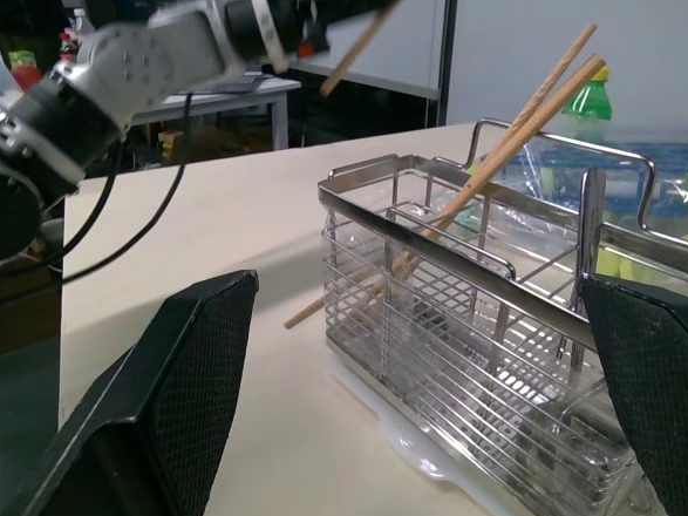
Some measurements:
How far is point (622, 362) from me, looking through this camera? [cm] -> 8.3 centimetres
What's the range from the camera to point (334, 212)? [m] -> 0.286 metres
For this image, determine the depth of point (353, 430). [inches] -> 11.6 inches
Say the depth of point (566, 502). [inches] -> 8.3 inches
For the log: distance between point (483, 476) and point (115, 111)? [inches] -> 12.2 inches
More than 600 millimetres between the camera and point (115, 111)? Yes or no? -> no
